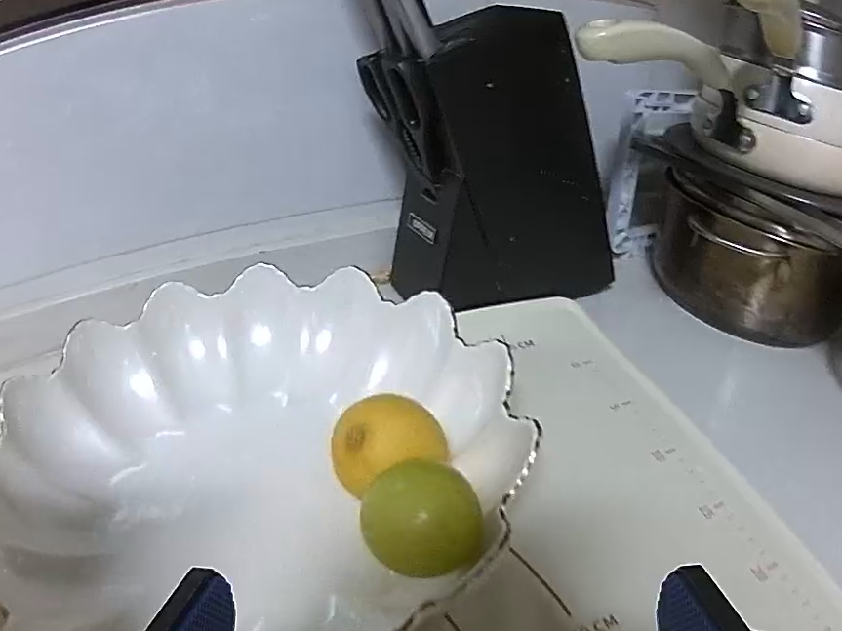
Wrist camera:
From the camera's view, the space between the knife block located at column 509, row 225 and the yellow fruit located at column 379, row 432 lies on which side of the yellow fruit located at column 379, row 432, left or right?
right
Held up as a printed transparency and seen from its printed side, which side of the yellow fruit located at column 379, row 432 would the knife block located at column 509, row 225 be on, left or right?
right
A laser rangefinder at the camera fires one pulse that strikes both the yellow fruit located at column 379, row 432 and the knife block located at column 509, row 225. Does the reflection off the yellow fruit located at column 379, row 432 come back earlier?
yes
